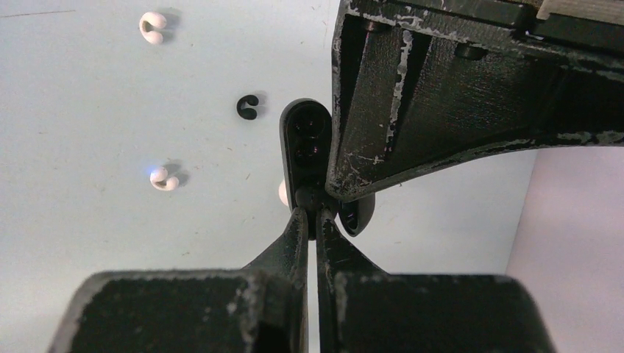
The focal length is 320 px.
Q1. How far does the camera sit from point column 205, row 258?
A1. 36.4 cm.

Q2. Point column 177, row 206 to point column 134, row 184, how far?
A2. 4.8 cm.

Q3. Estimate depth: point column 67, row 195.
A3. 30.5 cm.

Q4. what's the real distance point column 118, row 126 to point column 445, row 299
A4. 34.9 cm.

